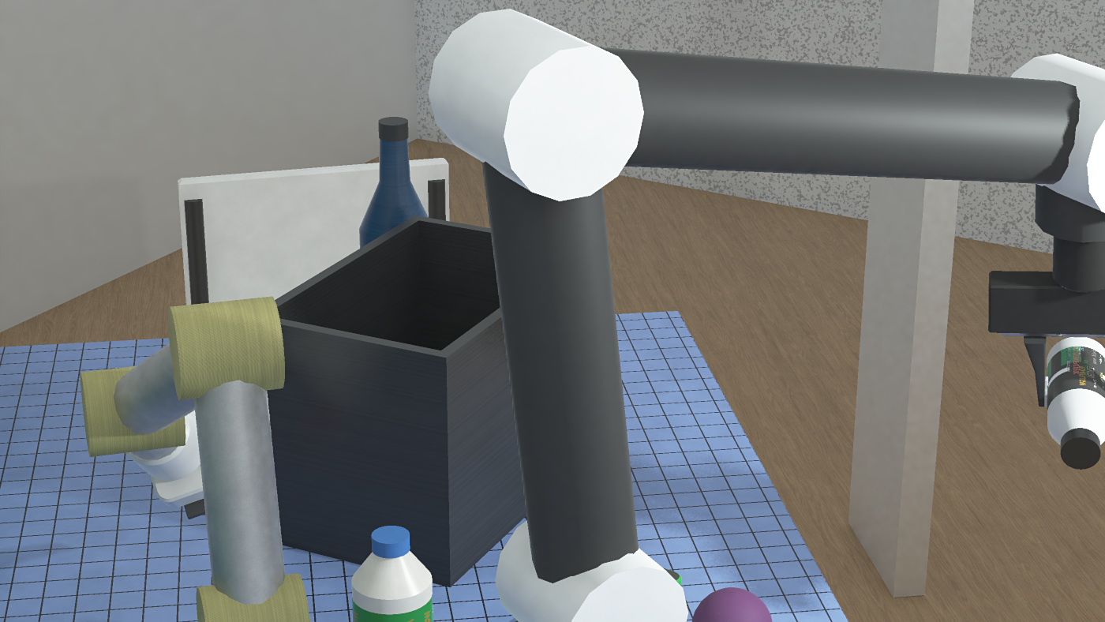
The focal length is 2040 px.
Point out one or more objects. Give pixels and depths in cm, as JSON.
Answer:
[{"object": "bottle", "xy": [391, 582], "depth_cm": 159.3}]

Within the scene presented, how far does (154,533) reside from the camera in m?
1.88

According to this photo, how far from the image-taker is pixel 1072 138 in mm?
1442

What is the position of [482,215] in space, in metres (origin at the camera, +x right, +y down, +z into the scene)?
(-0.189, -0.260, 5.516)

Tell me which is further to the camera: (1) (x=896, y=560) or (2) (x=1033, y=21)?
(2) (x=1033, y=21)

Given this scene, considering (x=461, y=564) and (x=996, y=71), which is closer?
(x=461, y=564)

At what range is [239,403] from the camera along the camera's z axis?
1.42 m

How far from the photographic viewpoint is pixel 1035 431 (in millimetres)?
4270

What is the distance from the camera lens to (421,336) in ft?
6.79

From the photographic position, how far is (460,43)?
1282 millimetres

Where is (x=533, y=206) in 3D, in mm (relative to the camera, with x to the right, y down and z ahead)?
(-12, -65, 1271)

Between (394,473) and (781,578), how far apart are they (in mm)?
356

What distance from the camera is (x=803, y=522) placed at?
389.3 centimetres

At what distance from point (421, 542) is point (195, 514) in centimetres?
19.9

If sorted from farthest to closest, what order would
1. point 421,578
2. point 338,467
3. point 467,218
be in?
point 467,218
point 338,467
point 421,578

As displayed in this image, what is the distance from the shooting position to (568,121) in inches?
48.61

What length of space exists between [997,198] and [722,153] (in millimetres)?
4101

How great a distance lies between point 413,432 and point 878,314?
2.00 meters
